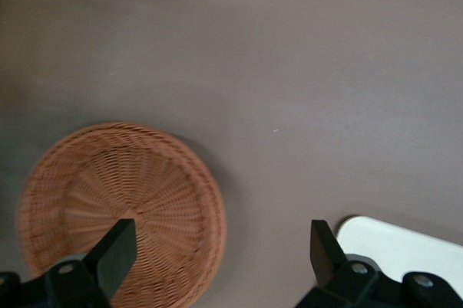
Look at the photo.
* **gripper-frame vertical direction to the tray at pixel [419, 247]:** down
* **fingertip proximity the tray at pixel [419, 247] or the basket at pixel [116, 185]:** the basket
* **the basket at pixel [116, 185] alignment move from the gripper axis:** left by 18.5 cm, then down by 8.1 cm
